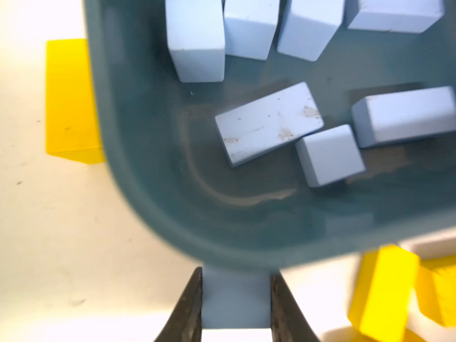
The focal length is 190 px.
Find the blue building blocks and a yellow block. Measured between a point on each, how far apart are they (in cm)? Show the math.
Blue building blocks: at (268, 120), depth ≈ 11.4 cm
Yellow block: at (67, 97), depth ≈ 9.5 cm
Gap across the image ≈ 10.3 cm
Depth gap = 11.4 - 9.5 = 1.9 cm
Straight-line distance = sqrt(gap across the image^2 + depth gap^2) = sqrt(10.3^2 + 1.9^2) = 10.5 cm
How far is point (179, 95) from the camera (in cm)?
12.5
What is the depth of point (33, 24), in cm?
12.9
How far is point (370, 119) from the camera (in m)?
0.12
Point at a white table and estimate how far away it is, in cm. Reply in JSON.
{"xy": [26, 222], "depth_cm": 11.2}
